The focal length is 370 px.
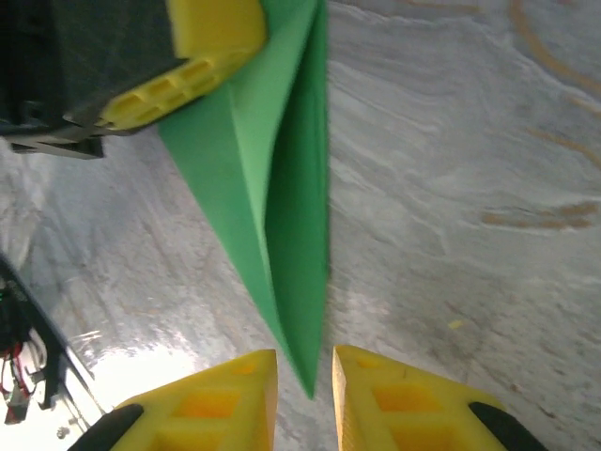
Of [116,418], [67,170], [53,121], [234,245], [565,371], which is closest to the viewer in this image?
[116,418]

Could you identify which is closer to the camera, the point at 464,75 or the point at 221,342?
the point at 464,75

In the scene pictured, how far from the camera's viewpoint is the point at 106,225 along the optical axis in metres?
0.228

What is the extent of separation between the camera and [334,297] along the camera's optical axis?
0.401 feet

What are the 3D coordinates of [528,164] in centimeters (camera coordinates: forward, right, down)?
(8.5, 5.3, -1.4)

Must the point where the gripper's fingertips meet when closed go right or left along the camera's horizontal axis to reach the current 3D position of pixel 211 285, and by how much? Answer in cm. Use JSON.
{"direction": "left", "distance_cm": 4.1}

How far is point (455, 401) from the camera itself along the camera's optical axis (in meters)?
0.064

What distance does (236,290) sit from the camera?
0.505 ft

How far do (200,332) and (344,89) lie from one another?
125mm

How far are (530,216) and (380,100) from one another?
0.167ft

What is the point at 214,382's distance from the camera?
2.86 inches

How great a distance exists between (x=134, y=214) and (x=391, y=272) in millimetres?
155

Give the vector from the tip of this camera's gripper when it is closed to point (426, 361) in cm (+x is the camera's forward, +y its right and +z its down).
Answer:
(1.0, 3.4, 0.3)

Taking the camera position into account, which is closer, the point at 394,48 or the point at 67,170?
the point at 394,48

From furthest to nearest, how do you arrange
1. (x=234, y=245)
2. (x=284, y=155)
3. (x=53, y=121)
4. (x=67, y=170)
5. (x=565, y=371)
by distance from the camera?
1. (x=67, y=170)
2. (x=234, y=245)
3. (x=284, y=155)
4. (x=53, y=121)
5. (x=565, y=371)

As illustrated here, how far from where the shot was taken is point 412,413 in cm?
6.0

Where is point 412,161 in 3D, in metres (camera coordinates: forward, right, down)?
(0.102, 0.031, -0.018)

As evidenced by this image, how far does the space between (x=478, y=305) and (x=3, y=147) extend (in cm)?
45.2

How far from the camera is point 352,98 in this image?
0.369 feet

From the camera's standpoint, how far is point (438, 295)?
100 mm

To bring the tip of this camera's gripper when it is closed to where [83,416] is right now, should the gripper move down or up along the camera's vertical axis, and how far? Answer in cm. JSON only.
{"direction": "down", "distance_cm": 11.2}

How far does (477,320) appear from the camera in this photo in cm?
9.4

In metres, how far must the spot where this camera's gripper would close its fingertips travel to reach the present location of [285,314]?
0.041

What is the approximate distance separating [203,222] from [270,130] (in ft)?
0.194

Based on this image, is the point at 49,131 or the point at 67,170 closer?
the point at 49,131

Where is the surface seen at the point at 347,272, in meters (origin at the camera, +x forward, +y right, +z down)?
(0.118, 0.015, 0.015)

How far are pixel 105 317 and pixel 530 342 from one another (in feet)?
0.788
